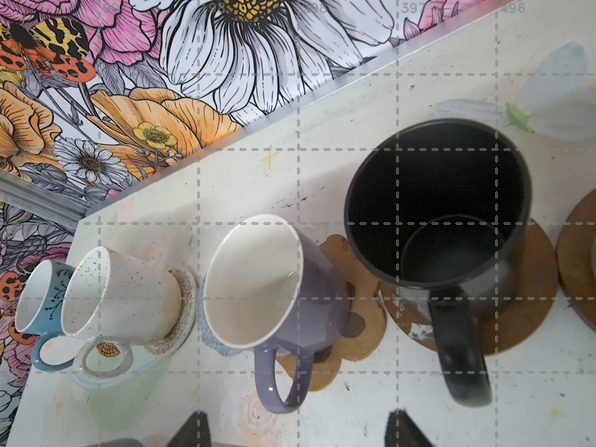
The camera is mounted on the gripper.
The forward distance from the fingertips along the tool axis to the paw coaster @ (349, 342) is 12.8cm.
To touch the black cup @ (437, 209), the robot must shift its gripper 10.1cm right, 1.5cm up and 14.3cm forward.
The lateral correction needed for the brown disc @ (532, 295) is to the right.
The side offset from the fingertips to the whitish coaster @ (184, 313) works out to 13.0cm left.
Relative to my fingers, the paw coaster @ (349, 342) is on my right.
